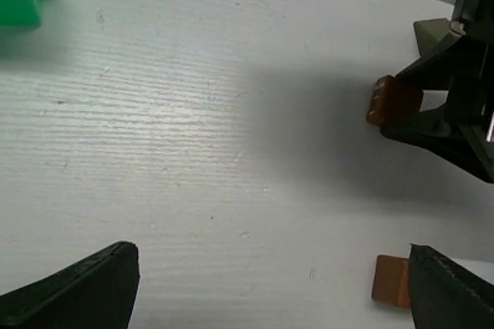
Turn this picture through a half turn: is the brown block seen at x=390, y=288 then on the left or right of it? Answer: left
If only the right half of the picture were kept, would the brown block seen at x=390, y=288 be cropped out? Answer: no
